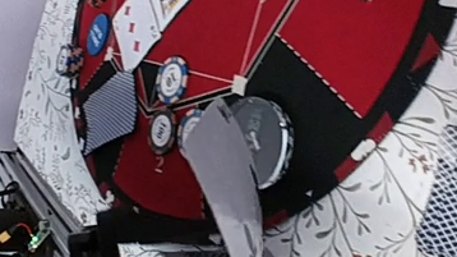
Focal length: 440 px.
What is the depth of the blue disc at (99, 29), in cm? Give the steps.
Physical size ≈ 4.7 cm
Edge pixels: (91, 54), (105, 14)
Size in pixels = √((105 - 91)² + (54 - 14)²) = 42 px
Depth = focal length · physical size / size in pixels = 440 · 4.7 / 42 = 49.2 cm
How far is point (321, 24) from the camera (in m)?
0.263
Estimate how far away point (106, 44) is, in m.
0.451
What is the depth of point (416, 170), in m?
0.212
